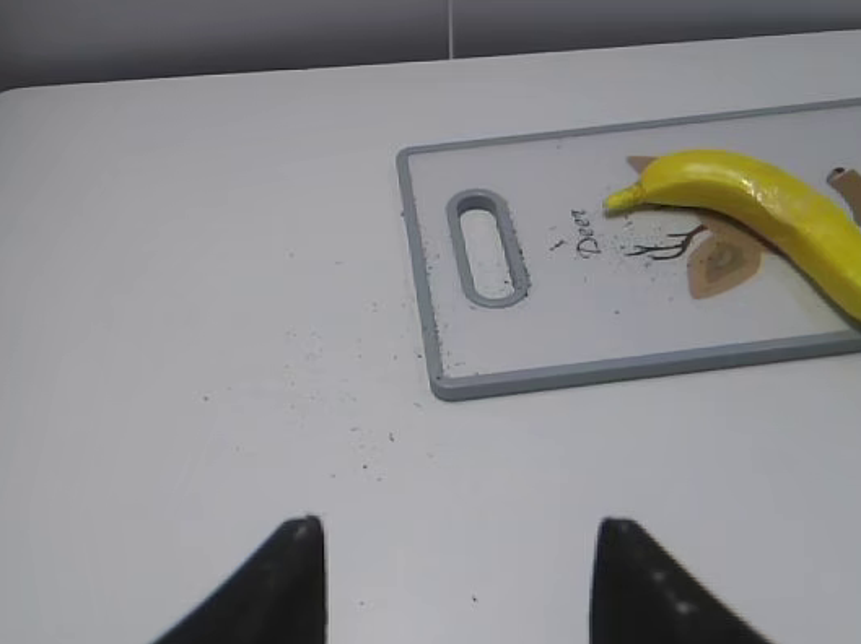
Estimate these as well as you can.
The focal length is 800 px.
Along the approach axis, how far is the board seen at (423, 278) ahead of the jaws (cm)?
37.4 centimeters

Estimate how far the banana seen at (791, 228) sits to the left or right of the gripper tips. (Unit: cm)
right: 19.7 centimeters

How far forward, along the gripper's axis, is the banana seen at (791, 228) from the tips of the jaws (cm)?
36.5 centimeters

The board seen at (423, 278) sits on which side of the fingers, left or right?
left

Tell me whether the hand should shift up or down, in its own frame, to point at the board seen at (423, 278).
down

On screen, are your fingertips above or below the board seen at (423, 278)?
below

